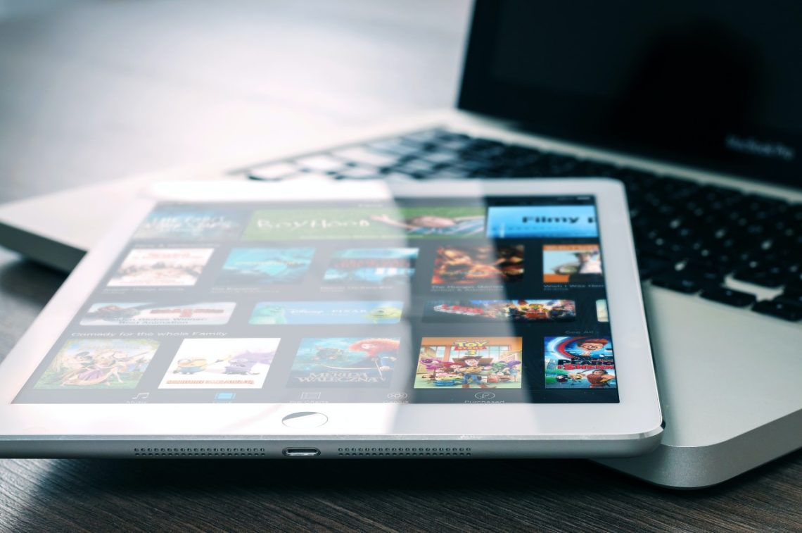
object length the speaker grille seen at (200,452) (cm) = 3
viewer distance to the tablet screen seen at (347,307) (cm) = 38
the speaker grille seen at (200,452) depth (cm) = 33
